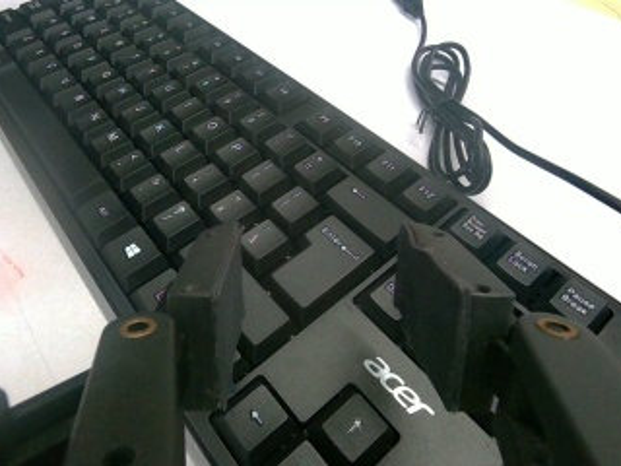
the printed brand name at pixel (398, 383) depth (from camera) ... 12.5 centimeters
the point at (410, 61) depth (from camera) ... 26.1 centimeters
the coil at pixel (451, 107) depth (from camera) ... 21.0 centimeters
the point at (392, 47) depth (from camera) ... 26.9 centimeters
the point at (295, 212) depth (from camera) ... 15.5 centimeters
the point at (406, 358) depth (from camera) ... 12.9 centimeters
